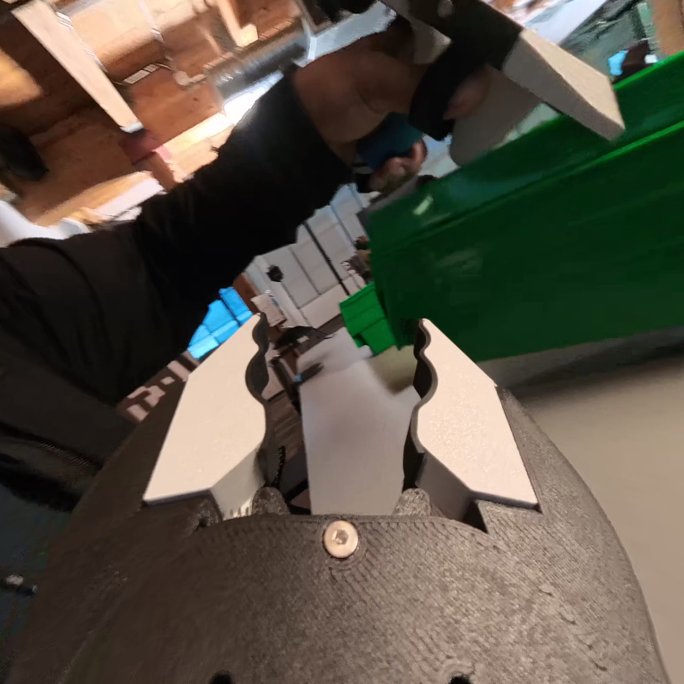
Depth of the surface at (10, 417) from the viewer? ~228 millimeters
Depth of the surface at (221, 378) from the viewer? ~91 millimeters
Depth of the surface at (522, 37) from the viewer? ~127 millimeters
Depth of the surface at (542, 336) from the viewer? ~188 millimeters
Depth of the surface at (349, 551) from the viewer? ~53 millimeters
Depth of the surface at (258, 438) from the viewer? ~72 millimeters
